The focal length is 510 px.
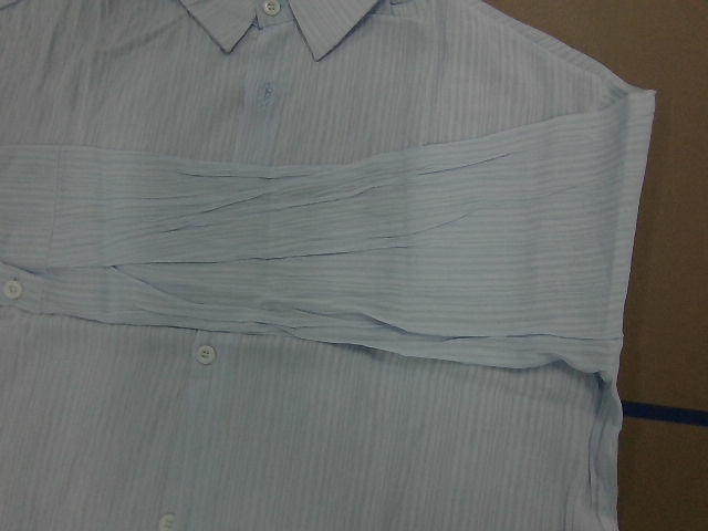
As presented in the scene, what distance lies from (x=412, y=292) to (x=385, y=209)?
61 mm

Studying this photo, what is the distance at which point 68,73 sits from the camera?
37.2 centimetres

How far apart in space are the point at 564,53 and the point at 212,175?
267 mm

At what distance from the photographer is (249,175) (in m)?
0.359

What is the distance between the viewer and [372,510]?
0.328 m

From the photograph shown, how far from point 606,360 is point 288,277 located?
0.700ft

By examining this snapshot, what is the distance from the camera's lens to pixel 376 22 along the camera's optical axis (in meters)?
0.374

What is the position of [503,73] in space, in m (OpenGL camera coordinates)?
(0.107, 0.137, -0.367)

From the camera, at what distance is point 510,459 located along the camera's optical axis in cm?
33.2

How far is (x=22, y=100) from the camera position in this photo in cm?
37.1

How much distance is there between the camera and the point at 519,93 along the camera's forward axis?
0.365 meters

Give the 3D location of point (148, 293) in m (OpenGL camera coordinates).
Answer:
(-0.140, -0.020, -0.347)

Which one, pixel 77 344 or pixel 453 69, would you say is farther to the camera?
pixel 453 69

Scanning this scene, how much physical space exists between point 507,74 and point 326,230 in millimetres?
172

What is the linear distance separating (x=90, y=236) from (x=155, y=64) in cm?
13.3

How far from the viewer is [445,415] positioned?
0.335 meters

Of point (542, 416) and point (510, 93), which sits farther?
point (510, 93)

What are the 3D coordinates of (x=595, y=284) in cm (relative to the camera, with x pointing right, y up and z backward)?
(15.9, -1.4, -33.8)

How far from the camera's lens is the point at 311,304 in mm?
345

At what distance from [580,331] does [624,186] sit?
10.1cm
